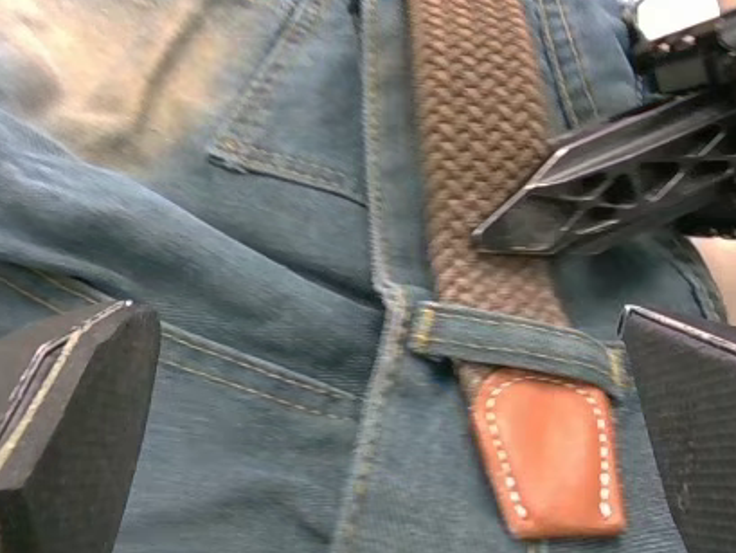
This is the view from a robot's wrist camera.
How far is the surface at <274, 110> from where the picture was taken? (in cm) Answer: 23.4
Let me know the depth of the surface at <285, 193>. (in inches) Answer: 8.5
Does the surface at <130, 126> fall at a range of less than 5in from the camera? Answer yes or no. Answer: no
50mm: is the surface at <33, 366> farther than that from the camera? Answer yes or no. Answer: yes
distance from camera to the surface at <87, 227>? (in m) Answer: 0.171
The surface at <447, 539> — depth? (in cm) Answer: 15.7
